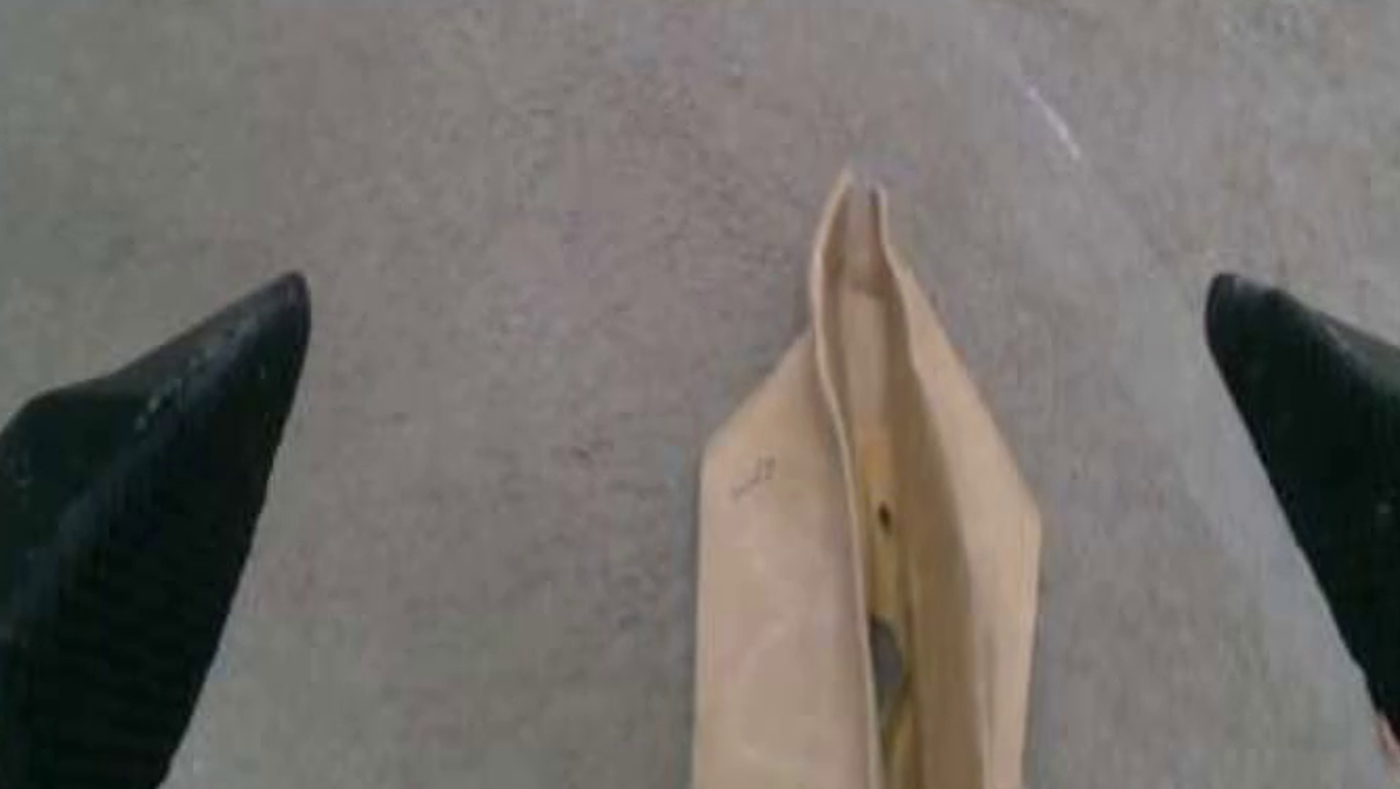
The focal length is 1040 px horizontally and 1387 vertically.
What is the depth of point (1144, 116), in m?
0.404
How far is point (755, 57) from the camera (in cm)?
37.3
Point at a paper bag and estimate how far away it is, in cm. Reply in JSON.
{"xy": [867, 651], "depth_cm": 25.2}
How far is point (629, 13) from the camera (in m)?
0.369
